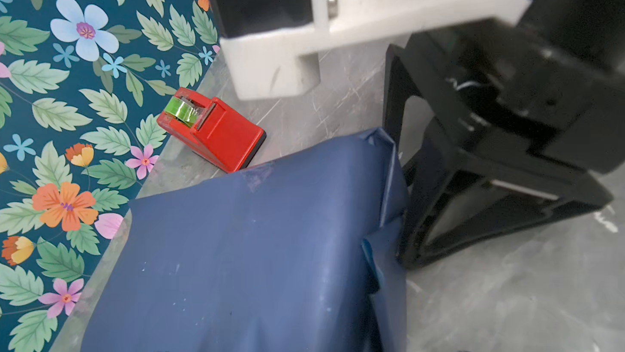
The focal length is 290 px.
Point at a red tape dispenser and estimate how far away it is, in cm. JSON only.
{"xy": [225, 139], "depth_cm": 30.8}
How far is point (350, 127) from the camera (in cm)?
25.9
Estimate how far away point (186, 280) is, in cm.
15.9
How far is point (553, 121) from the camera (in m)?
0.080
